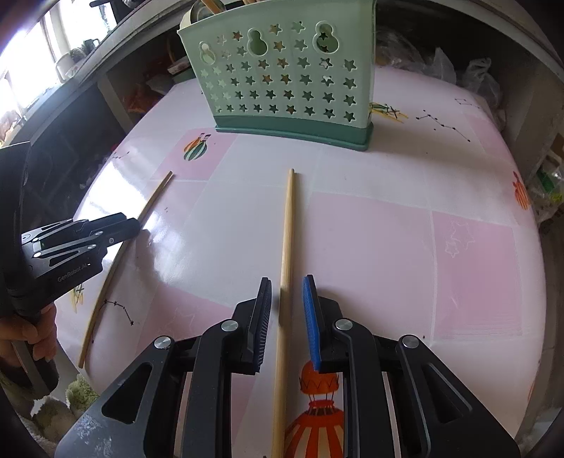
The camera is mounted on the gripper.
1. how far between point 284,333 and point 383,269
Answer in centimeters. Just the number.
7.3
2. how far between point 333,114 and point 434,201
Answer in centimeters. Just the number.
11.5
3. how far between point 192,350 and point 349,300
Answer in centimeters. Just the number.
9.1
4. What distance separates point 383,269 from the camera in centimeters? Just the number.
12.8
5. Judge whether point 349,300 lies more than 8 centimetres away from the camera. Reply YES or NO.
YES
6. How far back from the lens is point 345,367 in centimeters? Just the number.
6.5
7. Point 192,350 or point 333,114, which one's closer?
point 192,350
